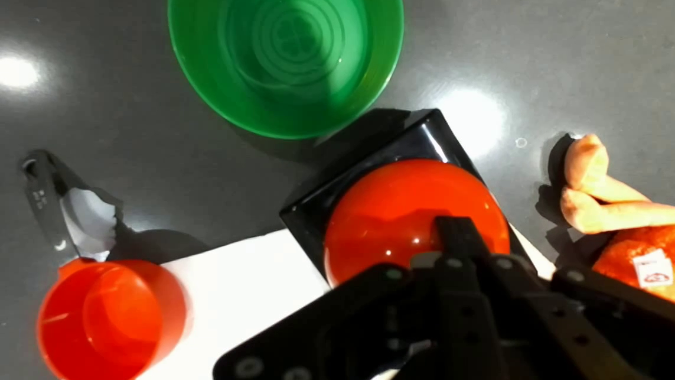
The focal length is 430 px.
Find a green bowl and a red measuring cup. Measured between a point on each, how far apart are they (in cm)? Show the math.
Green bowl: at (287, 51), depth ≈ 26.8 cm
Red measuring cup: at (111, 320), depth ≈ 28.4 cm
Gap across the image ≈ 20.7 cm
Depth gap = 28.4 - 26.8 = 1.6 cm
Distance = sqrt(gap across the image^2 + depth gap^2) = sqrt(20.7^2 + 1.6^2) = 20.8 cm
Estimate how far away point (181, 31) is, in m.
0.224
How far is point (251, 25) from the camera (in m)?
0.263
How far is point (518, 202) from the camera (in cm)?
30.0
